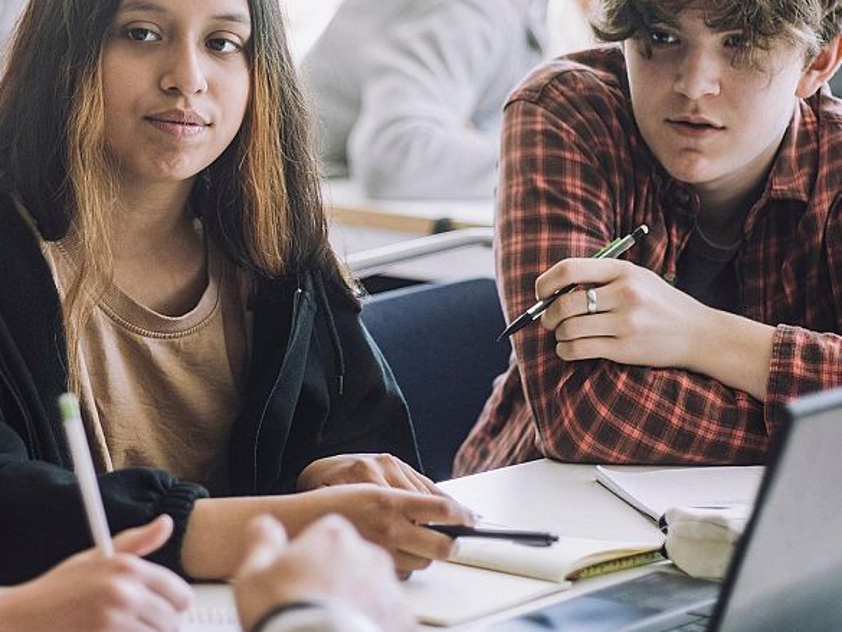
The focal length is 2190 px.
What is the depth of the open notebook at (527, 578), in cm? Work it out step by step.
Opposite edges: (422, 620), (657, 547)
Real size ~ 17.6 cm
Size in the image = sqrt((657 - 422)**2 + (620 - 547)**2) = 246 px
Distance = focal length * real size / size in the image = 2190 * 17.6 / 246 = 156.7 cm
